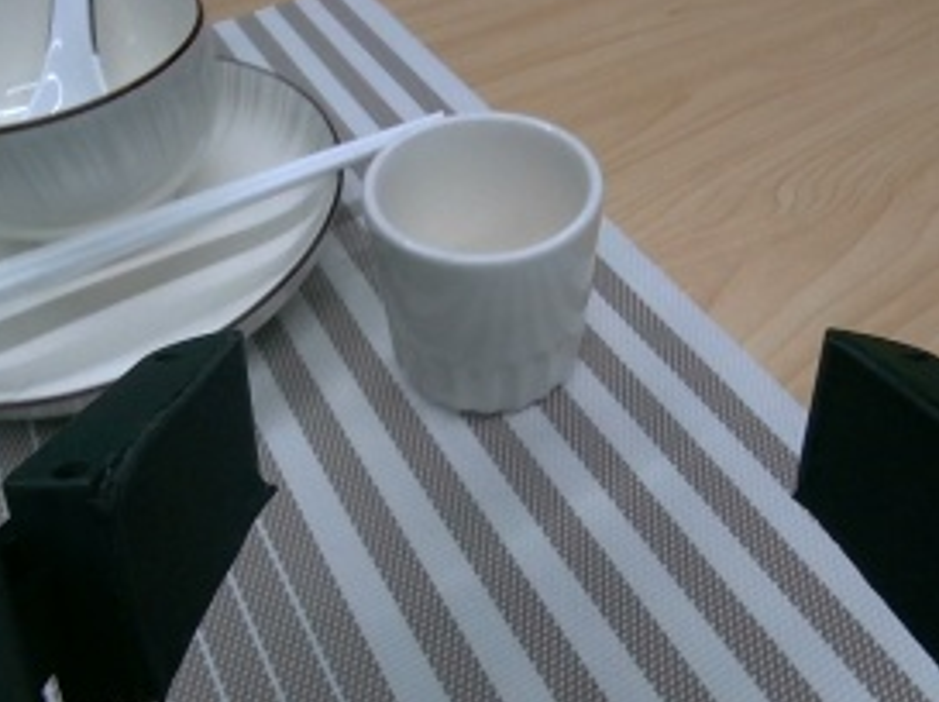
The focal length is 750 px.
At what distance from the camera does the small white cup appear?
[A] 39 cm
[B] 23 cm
B
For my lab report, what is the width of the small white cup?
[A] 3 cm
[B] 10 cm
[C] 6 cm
C
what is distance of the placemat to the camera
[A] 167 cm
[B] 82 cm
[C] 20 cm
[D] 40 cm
C
